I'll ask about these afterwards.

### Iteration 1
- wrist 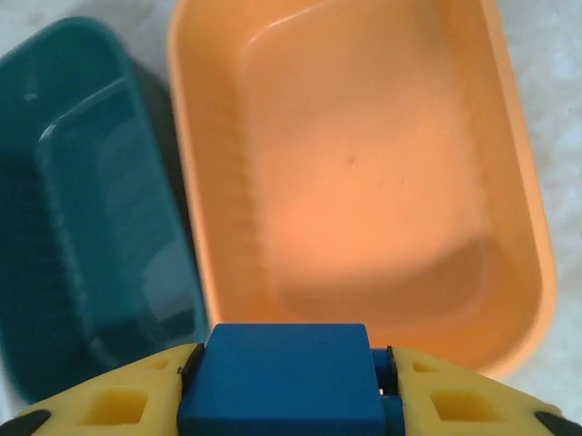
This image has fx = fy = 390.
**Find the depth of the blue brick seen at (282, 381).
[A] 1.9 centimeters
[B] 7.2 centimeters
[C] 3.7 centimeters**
[B] 7.2 centimeters

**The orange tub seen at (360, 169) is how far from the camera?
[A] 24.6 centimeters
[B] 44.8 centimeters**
[A] 24.6 centimeters


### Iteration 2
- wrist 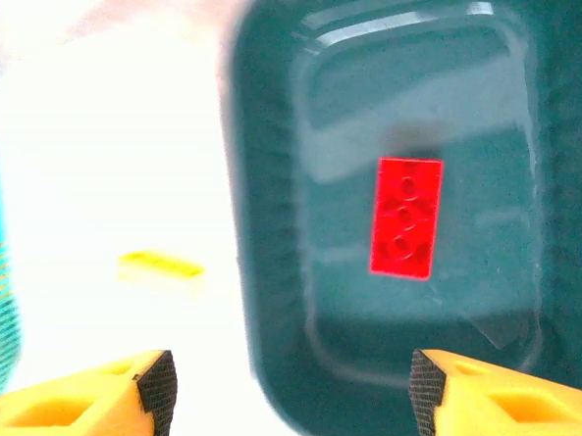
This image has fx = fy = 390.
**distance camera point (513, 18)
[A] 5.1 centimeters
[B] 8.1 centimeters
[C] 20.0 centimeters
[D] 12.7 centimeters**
[C] 20.0 centimeters

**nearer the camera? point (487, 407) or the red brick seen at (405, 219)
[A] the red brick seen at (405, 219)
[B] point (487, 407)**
[B] point (487, 407)


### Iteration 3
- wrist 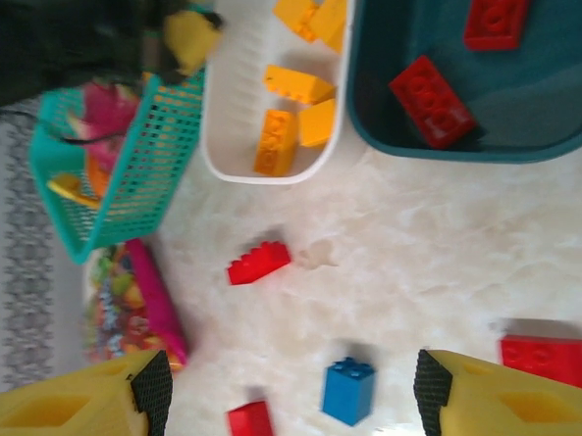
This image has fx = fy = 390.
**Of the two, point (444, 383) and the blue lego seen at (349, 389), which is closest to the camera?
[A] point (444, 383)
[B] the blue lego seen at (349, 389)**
[A] point (444, 383)

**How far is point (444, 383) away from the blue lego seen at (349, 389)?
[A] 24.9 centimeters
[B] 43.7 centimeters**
[A] 24.9 centimeters

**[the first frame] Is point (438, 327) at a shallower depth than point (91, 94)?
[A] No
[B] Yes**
[B] Yes

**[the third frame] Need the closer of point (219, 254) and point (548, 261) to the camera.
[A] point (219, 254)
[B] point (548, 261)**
[B] point (548, 261)

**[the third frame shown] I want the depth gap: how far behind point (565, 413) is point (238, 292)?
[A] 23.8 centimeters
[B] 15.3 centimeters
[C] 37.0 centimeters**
[C] 37.0 centimeters

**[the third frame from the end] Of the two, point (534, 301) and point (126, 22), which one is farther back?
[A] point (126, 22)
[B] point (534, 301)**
[A] point (126, 22)

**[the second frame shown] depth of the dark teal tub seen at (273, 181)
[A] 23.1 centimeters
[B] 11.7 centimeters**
[A] 23.1 centimeters

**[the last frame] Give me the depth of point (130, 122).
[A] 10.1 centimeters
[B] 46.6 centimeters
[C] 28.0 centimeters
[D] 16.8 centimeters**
[B] 46.6 centimeters

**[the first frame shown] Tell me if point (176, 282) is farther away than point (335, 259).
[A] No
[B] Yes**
[B] Yes

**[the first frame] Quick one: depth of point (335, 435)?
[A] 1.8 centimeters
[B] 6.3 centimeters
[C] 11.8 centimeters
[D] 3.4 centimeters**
[B] 6.3 centimeters

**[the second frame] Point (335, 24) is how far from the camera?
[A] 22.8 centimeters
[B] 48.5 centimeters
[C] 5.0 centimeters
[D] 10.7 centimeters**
[A] 22.8 centimeters

